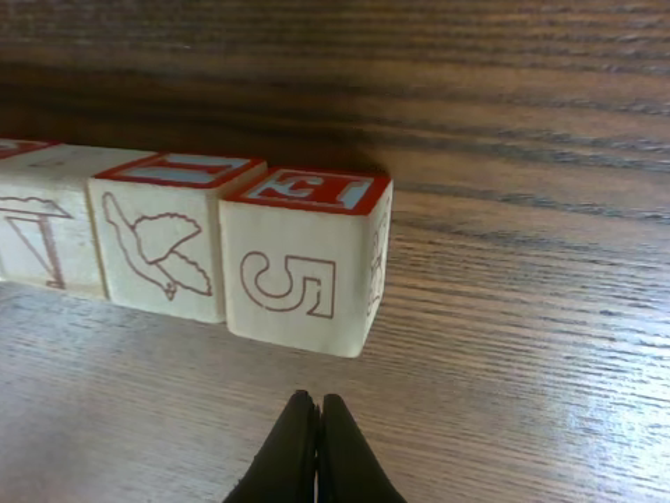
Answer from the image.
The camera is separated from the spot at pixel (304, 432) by 7.4 cm.
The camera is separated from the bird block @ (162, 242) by 9.1 cm.
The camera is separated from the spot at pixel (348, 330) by 8.8 cm.
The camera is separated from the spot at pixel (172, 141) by 11.6 cm.
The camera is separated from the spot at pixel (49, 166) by 9.9 cm.
